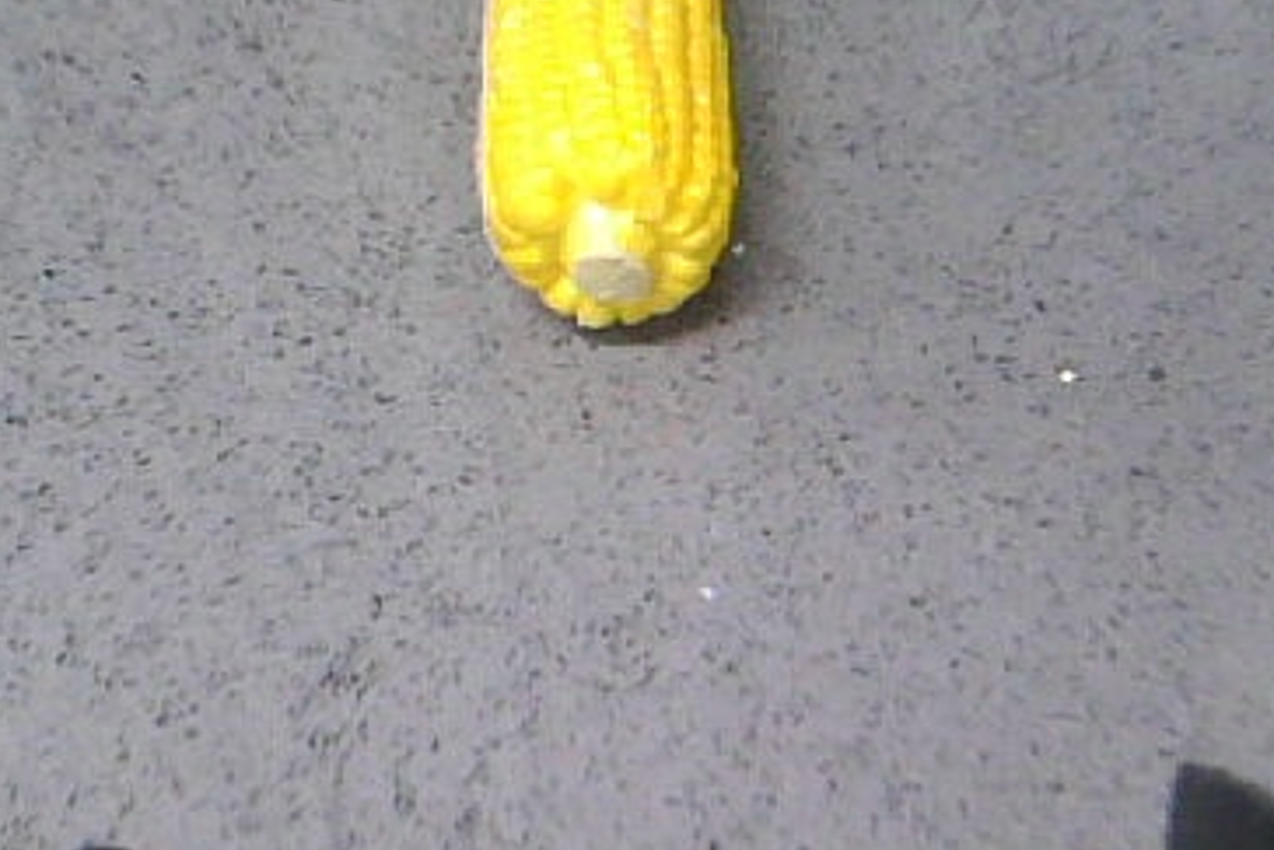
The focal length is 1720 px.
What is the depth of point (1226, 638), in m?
0.310
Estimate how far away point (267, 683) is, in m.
0.305
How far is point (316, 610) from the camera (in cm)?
31.3
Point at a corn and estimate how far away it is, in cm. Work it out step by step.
Position in the image: (610, 180)
Edge pixels: (488, 13), (719, 13)
Size in the image = 719 − 488 = 231 px
True size ≈ 4.6 cm
Distance from the camera = focal length × true size ÷ size in the image = 1720 × 4.6 ÷ 231 = 34.3 cm
